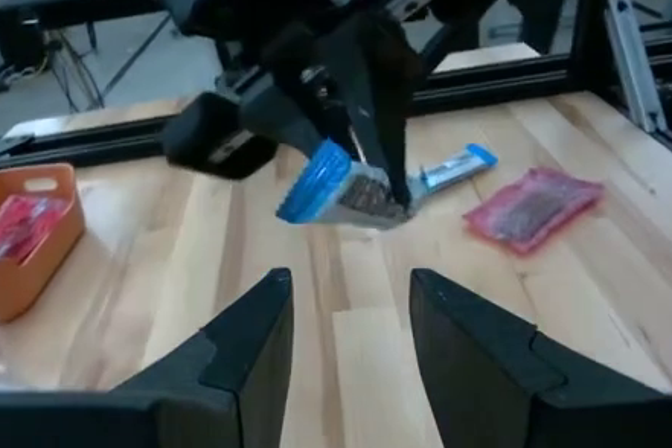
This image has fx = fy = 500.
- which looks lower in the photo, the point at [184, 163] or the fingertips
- the fingertips
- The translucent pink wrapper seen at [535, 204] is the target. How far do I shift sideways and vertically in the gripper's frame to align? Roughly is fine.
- 17 cm right, then 8 cm down
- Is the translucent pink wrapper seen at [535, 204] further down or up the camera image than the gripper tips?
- up
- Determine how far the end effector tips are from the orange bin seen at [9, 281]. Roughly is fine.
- approx. 35 cm
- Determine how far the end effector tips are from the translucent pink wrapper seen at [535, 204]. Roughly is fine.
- approx. 34 cm
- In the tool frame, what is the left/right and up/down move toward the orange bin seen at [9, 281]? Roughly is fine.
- 24 cm left, then 13 cm down
